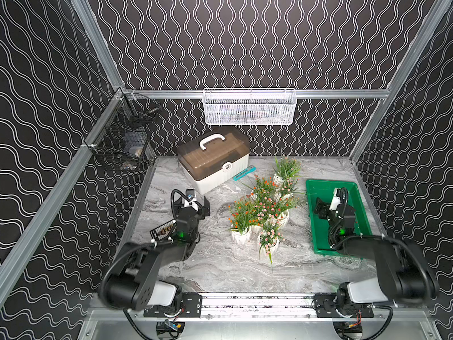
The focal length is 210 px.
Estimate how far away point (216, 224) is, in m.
0.962
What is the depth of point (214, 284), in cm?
81.0
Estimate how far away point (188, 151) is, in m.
0.961
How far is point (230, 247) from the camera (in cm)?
89.8
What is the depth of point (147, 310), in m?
0.747
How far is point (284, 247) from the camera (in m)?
0.897
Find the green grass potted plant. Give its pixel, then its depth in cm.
(287, 167), 102.0 cm
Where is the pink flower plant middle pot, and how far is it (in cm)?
(289, 186), 92.4 cm
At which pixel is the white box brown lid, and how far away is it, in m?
(206, 161), 0.922 m
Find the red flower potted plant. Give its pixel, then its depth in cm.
(264, 186), 91.5 cm
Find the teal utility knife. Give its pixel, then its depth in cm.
(250, 169), 115.4 cm
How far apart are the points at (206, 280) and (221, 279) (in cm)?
5.8
